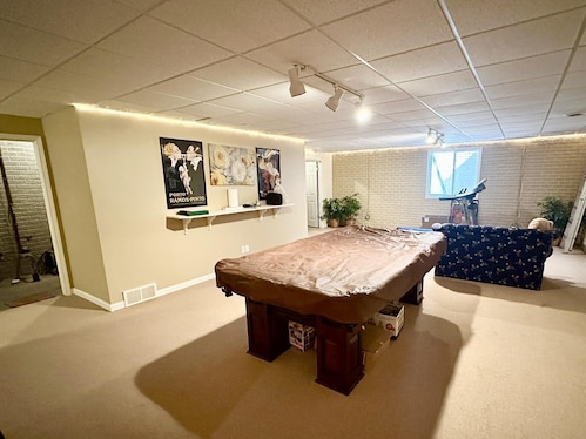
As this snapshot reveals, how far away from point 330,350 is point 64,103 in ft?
11.7

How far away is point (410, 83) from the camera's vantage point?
2.66m

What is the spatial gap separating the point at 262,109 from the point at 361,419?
10.6 ft

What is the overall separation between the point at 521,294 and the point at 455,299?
954mm

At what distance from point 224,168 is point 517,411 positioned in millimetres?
4466

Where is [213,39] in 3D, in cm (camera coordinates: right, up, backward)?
(-46, 105, -190)

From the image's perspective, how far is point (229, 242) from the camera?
502 cm

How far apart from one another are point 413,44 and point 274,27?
874mm

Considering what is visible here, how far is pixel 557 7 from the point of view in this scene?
1454mm

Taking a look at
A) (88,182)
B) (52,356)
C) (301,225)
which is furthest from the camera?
(301,225)

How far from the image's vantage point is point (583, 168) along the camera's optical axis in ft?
19.4

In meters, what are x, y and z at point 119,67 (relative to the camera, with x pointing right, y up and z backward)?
(-1.22, 1.07, -2.35)

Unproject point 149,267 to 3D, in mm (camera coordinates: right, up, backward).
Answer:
(-1846, -645, -4053)

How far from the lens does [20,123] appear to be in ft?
12.8

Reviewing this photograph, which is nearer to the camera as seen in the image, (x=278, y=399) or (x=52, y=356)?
(x=278, y=399)

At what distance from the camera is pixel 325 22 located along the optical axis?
168cm

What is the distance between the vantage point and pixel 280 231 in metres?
5.93

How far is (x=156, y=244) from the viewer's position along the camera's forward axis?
13.5ft

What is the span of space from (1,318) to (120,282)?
1297 millimetres

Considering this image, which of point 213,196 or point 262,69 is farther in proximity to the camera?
point 213,196

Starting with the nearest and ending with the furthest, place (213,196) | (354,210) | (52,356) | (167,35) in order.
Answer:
(167,35), (52,356), (213,196), (354,210)

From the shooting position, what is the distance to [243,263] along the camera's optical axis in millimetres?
2597

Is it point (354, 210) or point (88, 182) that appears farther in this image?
point (354, 210)
